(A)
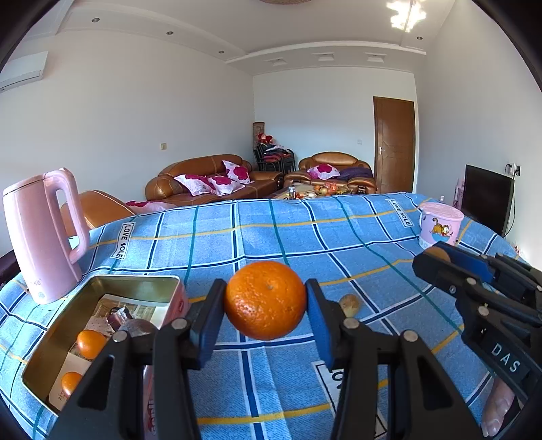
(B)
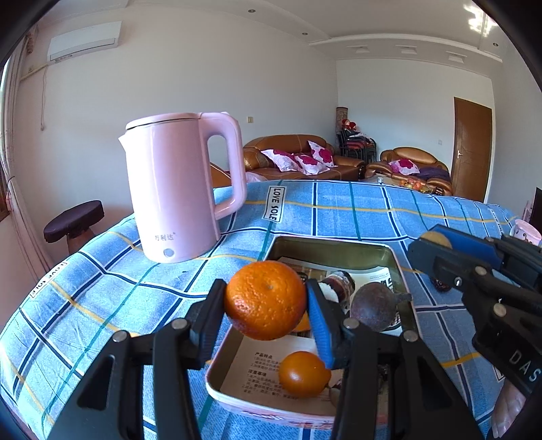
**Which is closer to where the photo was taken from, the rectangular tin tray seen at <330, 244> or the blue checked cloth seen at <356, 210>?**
The rectangular tin tray

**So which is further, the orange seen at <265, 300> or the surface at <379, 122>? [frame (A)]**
The surface at <379, 122>

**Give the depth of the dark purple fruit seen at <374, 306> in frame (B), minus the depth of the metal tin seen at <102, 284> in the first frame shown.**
-0.07m

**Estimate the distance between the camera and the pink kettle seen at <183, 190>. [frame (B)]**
0.27m

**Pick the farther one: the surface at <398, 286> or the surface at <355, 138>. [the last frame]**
The surface at <355, 138>

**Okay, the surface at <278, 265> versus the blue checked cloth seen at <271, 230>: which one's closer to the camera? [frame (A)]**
The surface at <278, 265>

